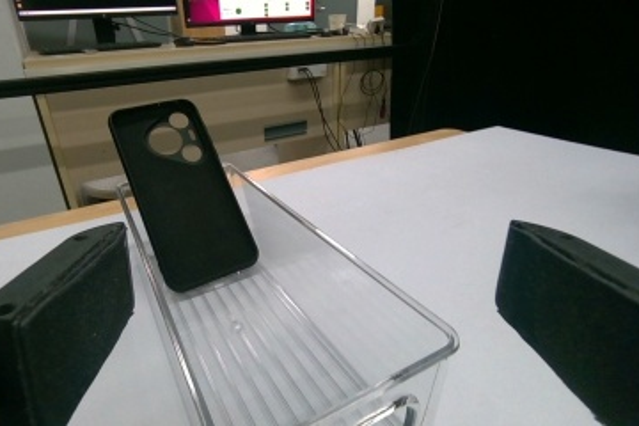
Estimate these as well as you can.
(1) For a two-finger grasp, how wide is the black phone case located at [192, 215]?
Solution: 76 mm
(2) Which one is more in the foreground, the black phone case located at [192, 215] or the tray located at [309, 347]?
Solution: the tray
